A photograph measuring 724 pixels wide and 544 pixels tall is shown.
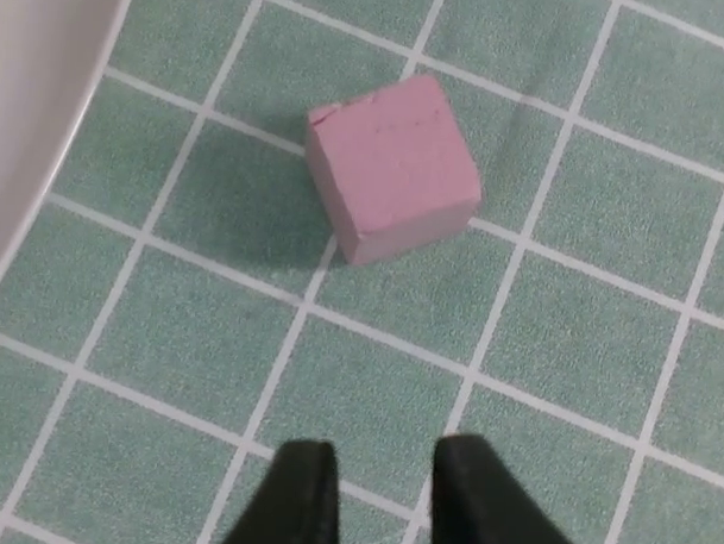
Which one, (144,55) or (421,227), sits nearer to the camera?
(421,227)

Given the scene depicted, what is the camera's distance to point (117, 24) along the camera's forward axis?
29.1 cm

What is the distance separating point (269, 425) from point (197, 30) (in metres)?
0.12

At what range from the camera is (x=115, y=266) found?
0.30 metres

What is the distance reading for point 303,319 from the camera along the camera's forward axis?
0.980 feet

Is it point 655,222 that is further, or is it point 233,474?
point 655,222

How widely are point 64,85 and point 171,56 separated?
3.6cm

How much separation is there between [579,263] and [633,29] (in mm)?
76

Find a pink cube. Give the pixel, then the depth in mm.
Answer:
(395,163), 272 mm

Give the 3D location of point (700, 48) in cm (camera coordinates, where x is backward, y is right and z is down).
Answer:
(-32.6, 10.2, -6.7)

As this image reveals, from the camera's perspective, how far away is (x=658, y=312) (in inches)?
12.06

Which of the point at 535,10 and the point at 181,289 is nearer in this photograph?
the point at 181,289

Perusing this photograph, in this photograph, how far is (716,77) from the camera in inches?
12.77

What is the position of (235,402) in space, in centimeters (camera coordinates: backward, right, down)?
(-29.2, -3.4, 3.5)

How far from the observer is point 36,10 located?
0.30 m

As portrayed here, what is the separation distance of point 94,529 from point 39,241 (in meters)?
0.08

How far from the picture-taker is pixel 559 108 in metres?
0.32

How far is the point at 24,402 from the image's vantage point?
11.36 inches
